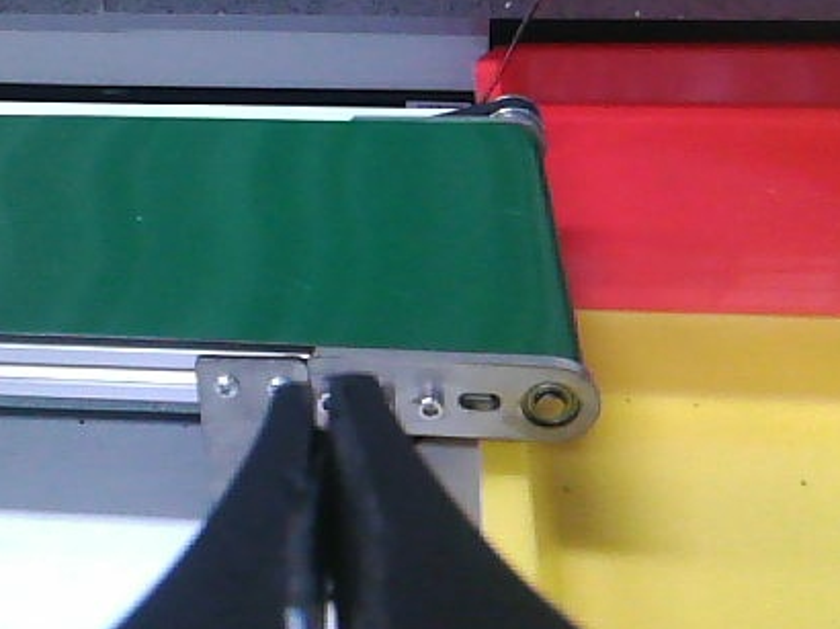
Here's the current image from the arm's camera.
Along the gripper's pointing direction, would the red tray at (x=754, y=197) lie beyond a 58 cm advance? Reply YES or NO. NO
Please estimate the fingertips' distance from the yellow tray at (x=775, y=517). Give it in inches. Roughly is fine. Estimated at 10 in.
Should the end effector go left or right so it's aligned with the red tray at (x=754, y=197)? Should be right.
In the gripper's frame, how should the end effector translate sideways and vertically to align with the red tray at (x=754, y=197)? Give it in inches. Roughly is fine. Go 8 in right and 4 in down.
